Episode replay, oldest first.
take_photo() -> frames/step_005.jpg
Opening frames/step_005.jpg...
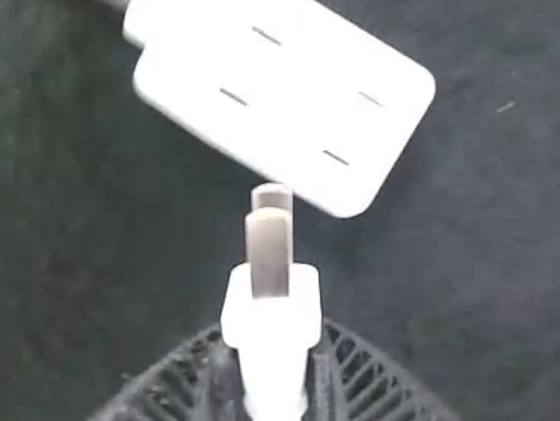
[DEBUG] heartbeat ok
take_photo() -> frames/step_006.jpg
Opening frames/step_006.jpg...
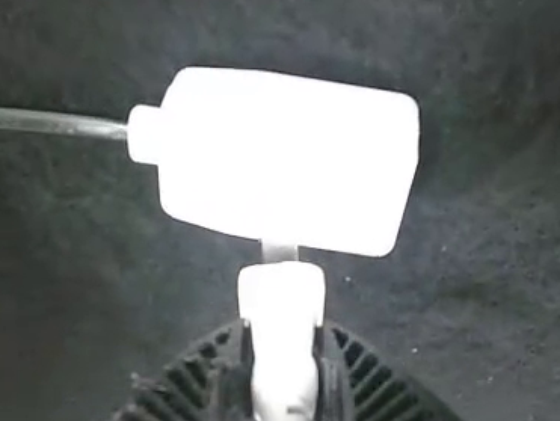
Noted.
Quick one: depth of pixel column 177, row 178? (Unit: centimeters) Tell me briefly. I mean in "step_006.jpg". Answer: Roughly 13.7 cm.
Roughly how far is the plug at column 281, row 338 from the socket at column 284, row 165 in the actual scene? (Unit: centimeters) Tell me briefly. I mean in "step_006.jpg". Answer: About 3.3 cm apart.
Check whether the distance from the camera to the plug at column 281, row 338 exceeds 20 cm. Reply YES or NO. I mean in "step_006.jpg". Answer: NO
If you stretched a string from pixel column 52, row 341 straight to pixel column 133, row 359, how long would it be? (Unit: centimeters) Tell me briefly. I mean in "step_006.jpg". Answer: Looks like 2.3 cm.
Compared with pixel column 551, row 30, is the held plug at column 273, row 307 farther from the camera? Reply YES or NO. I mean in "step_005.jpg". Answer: NO
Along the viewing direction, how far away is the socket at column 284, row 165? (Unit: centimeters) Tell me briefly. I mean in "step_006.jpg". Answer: Somewhere near 13.1 cm.
